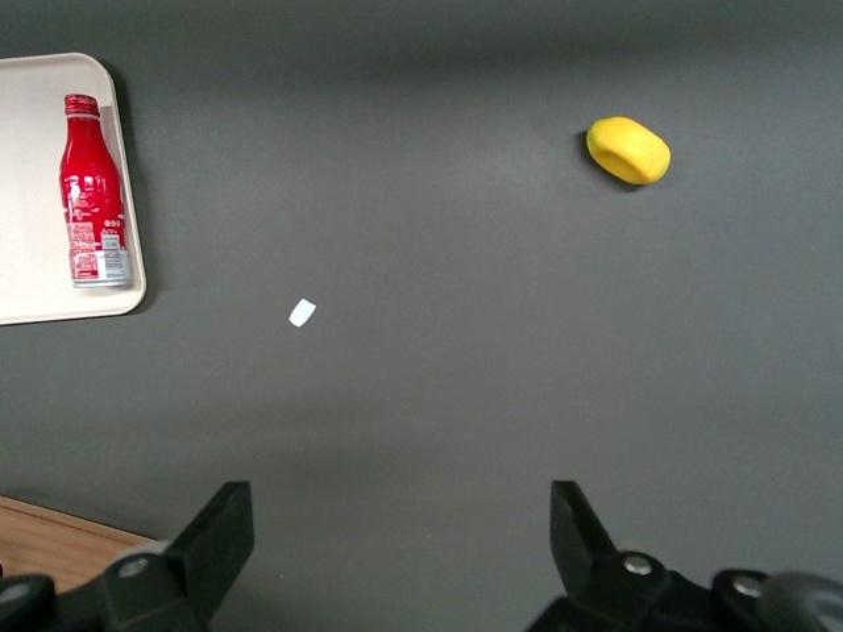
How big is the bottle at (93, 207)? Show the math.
Actual span ≈ 18.9 cm
Opposite edges: (80, 94), (103, 285)
Span in the image = sqrt((103 - 80)^2 + (285 - 94)^2) = 192 px
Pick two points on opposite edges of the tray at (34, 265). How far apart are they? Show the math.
Actual span ≈ 27.4 cm
Opposite edges: (52, 56), (75, 318)
Span in the image = sqrt((75 - 52)^2 + (318 - 56)^2) = 263 px
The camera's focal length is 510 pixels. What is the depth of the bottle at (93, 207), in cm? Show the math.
Distance from the camera = focal length * actual span / span in the image = 510 * 18.9 / 192 = 50.2 cm
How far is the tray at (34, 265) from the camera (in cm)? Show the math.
Distance from the camera = focal length * actual span / span in the image = 510 * 27.4 / 263 = 53.1 cm
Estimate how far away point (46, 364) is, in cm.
55.9
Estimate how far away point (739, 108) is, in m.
0.527
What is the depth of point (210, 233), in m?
0.543
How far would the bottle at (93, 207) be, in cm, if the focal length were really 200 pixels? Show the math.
Distance from the camera = focal length * actual span / span in the image = 200 * 18.9 / 192 = 19.7 cm
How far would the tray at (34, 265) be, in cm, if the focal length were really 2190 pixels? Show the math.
Distance from the camera = focal length * actual span / span in the image = 2190 * 27.4 / 263 = 228.2 cm
